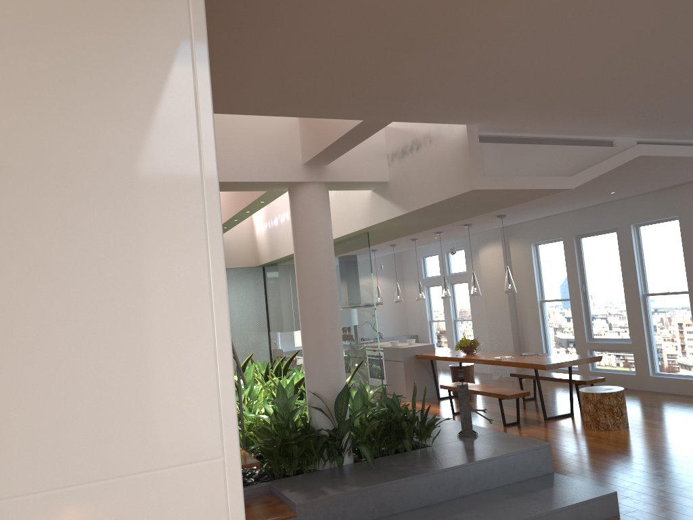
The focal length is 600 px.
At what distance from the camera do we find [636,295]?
27.8ft

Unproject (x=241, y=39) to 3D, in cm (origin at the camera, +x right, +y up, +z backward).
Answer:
(-43, 90, -246)

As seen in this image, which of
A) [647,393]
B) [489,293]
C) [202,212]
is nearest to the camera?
[202,212]

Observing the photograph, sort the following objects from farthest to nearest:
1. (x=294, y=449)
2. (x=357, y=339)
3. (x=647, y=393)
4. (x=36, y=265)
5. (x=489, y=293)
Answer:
1. (x=489, y=293)
2. (x=647, y=393)
3. (x=357, y=339)
4. (x=294, y=449)
5. (x=36, y=265)

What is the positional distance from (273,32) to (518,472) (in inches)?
142

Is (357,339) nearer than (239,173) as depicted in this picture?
No

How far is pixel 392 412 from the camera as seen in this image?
16.2 feet

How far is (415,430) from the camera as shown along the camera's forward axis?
4.90 metres

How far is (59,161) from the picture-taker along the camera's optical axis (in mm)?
1060

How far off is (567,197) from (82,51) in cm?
619

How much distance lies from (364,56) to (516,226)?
846cm

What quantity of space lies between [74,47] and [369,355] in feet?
16.5

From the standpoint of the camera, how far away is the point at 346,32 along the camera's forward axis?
249cm

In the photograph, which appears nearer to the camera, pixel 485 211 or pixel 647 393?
pixel 485 211

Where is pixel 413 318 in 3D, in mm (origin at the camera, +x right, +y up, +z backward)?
(1583, -1376, -14111)

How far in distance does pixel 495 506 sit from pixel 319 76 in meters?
2.99

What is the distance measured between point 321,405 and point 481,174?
6.91 feet

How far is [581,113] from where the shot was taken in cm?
400

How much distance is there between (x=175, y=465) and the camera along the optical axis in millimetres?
1085

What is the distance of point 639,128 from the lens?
457 cm

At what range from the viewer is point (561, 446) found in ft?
19.4

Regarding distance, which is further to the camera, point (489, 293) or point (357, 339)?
point (489, 293)

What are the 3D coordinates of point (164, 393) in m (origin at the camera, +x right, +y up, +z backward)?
(-0.33, -0.24, -1.09)
